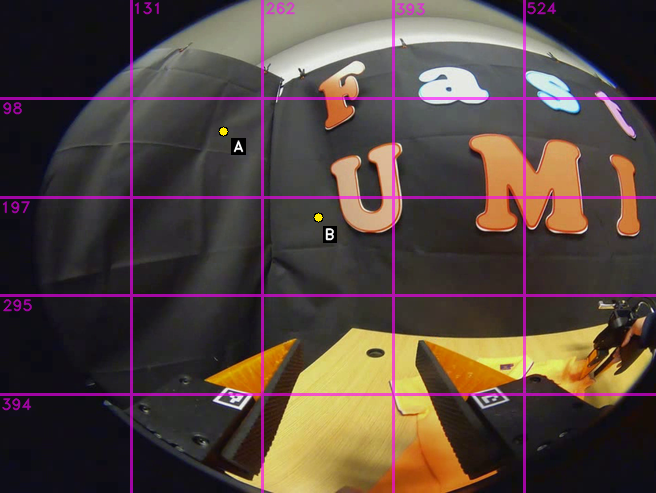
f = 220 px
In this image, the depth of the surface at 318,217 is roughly 0.841 m.
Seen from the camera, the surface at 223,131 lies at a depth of 0.758 m.
